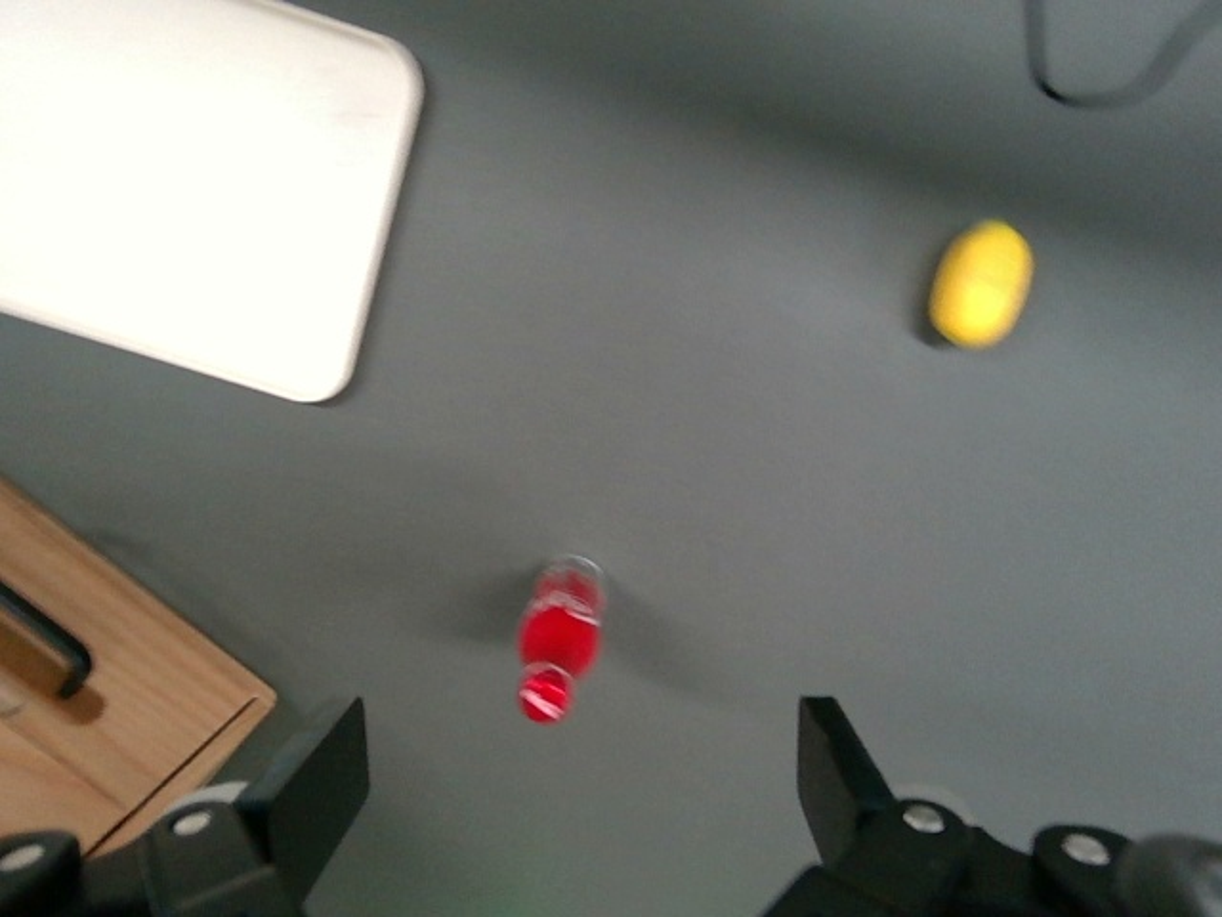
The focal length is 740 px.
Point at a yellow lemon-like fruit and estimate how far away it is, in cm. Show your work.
Location: (978, 297)
Edges: (961, 346), (1003, 221)
Size in pixels = √((1003 - 961)² + (346 - 221)²) = 132 px
Actual size ≈ 9.1 cm
Depth = focal length × actual size / size in pixels = 740 × 9.1 / 132 = 51.0 cm
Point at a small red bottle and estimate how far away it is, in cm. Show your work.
Location: (562, 621)
Edges: (519, 634), (599, 645)
Size in pixels = √((599 - 519)² + (645 - 634)²) = 81 px
Actual size ≈ 5.5 cm
Depth = focal length × actual size / size in pixels = 740 × 5.5 / 81 = 50.2 cm
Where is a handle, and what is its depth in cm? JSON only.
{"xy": [48, 631], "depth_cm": 46.3}
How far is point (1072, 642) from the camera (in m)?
0.608
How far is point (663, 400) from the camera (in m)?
0.569
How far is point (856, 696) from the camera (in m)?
0.616
